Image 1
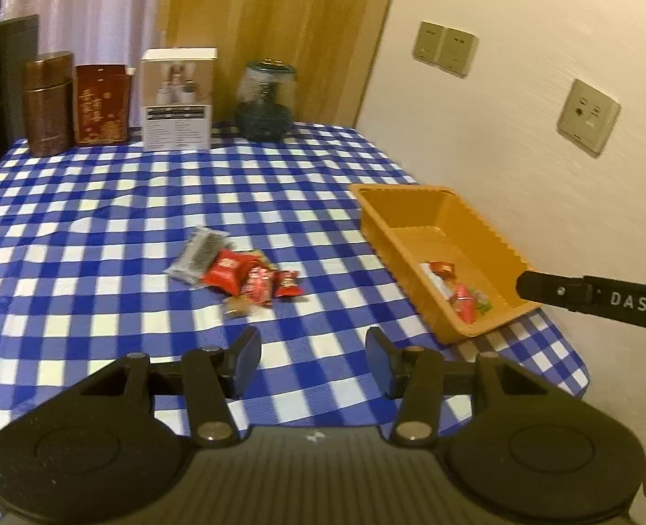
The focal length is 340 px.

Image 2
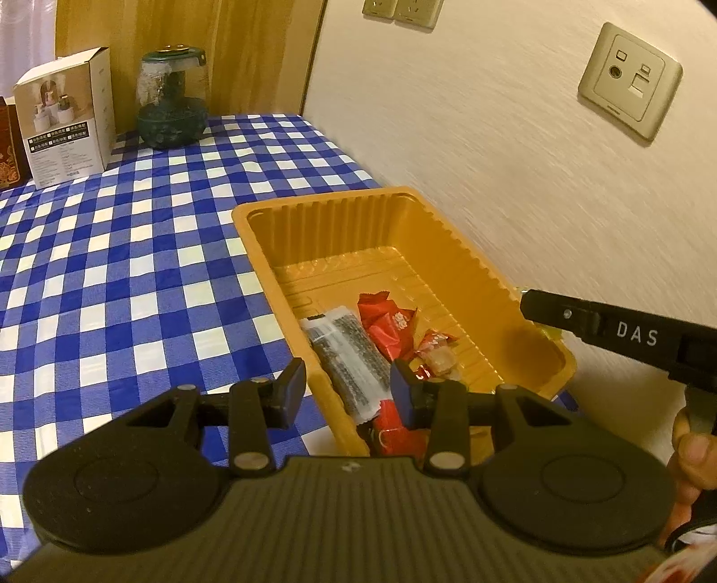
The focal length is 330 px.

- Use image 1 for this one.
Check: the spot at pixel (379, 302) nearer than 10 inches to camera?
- no
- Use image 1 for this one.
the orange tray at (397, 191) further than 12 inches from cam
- yes
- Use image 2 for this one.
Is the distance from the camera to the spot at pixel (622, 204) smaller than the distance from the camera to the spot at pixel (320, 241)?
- yes
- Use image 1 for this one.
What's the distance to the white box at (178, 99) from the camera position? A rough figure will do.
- 20 inches.
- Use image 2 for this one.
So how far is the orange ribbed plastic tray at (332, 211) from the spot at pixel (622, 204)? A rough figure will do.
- 11 inches or so.
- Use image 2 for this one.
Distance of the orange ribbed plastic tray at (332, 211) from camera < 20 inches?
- yes
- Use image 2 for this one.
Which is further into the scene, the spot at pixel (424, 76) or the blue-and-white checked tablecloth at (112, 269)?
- Farther: the spot at pixel (424, 76)
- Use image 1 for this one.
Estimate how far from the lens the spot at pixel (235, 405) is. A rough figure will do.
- Maybe 10 inches.
